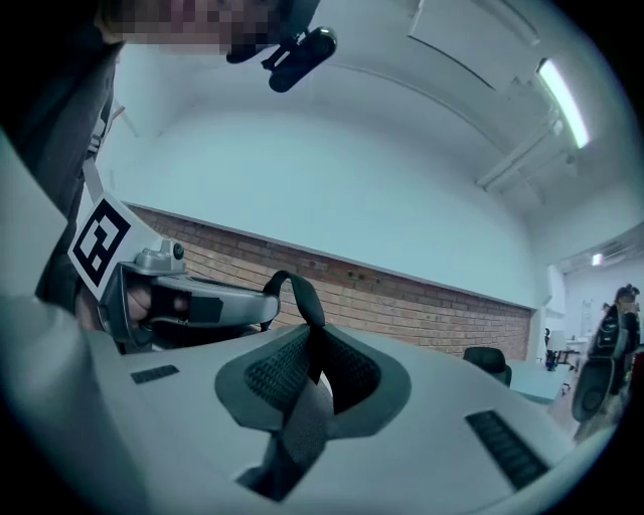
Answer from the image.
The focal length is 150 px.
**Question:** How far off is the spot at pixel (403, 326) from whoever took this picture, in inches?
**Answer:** 34.3 in

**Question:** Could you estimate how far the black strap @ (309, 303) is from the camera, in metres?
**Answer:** 0.107 m

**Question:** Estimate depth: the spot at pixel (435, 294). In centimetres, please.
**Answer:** 94.9 cm

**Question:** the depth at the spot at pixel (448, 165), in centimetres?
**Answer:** 119.3 cm

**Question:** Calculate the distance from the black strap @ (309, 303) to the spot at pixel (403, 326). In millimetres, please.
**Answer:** 1045 mm

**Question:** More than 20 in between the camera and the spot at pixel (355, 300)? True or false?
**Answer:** true

